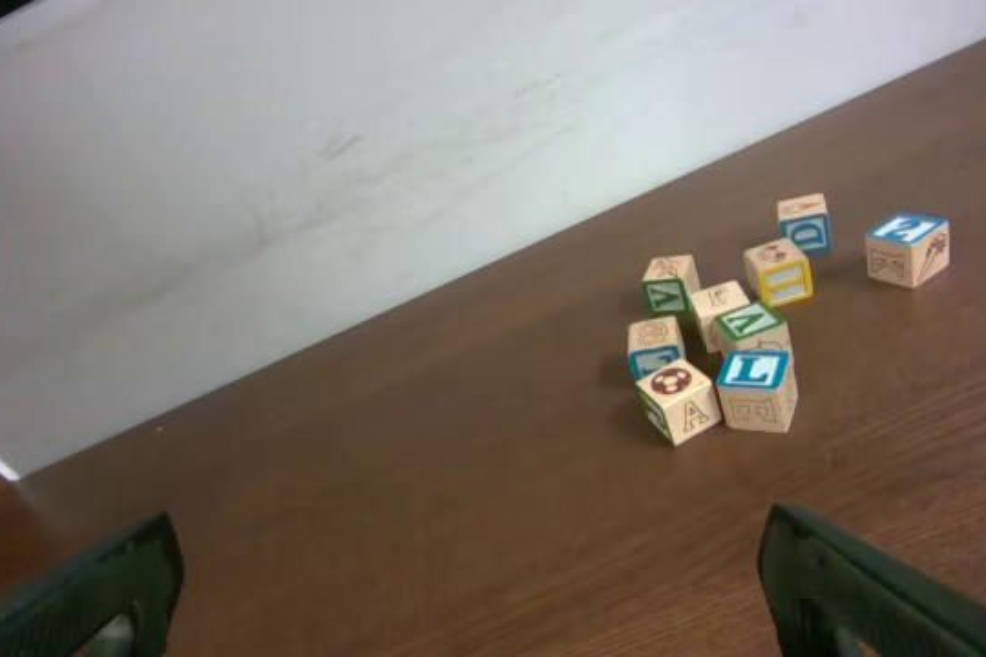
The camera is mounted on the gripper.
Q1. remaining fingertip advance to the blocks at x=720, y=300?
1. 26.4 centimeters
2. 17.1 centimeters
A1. 1.

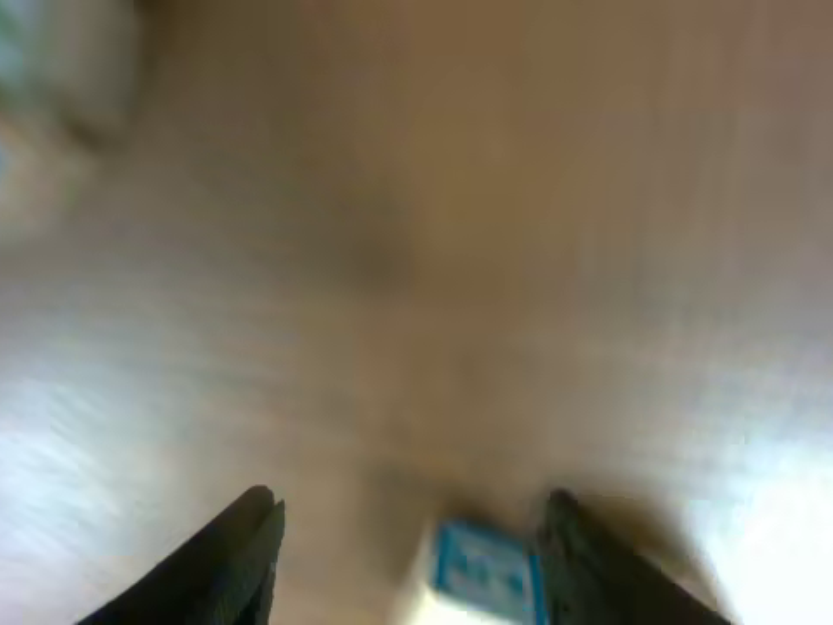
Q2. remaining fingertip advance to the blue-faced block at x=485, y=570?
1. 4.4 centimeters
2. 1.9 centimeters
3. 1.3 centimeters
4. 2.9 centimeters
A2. 4.

